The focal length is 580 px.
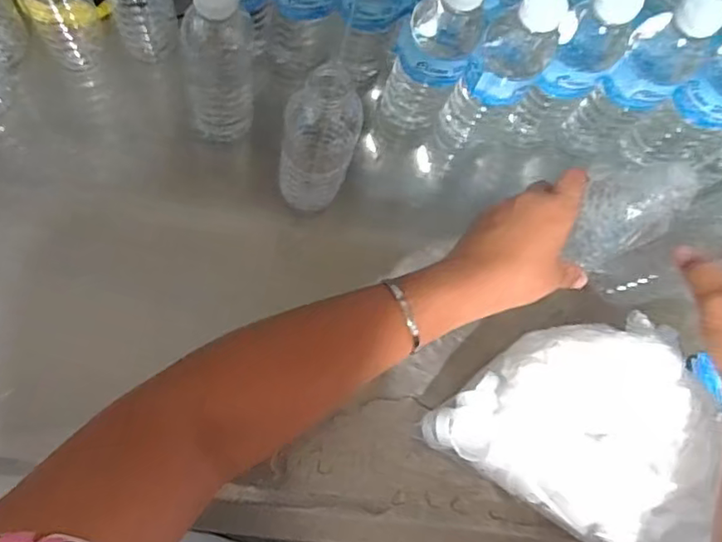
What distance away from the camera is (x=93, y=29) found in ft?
1.787

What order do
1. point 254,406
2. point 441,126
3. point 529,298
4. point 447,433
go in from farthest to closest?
1. point 441,126
2. point 447,433
3. point 529,298
4. point 254,406

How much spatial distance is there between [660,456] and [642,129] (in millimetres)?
292

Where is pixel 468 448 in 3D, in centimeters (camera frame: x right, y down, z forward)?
(7.8, 13.6, 46.2)

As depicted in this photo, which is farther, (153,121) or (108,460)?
(153,121)

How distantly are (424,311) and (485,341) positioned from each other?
181 millimetres

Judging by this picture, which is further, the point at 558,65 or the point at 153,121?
the point at 153,121

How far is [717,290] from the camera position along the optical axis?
1.363 feet

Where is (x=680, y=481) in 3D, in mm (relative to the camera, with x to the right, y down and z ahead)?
(213, 144, 435)

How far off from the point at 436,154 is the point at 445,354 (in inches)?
8.73

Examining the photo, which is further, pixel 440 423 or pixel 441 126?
pixel 441 126

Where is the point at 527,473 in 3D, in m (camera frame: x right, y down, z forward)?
(0.119, 0.151, 0.454)

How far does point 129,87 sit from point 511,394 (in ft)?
1.557

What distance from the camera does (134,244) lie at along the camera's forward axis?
20.30 inches

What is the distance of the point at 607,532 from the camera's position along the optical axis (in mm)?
449

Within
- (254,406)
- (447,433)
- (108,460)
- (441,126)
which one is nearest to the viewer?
(108,460)

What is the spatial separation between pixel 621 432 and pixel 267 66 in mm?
437

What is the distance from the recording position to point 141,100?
0.596 m

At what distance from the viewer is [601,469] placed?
0.453 metres

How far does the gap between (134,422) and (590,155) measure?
1.680 feet

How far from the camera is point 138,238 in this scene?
51.8 cm

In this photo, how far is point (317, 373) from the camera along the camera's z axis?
354mm

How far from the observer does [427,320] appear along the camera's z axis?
382 millimetres
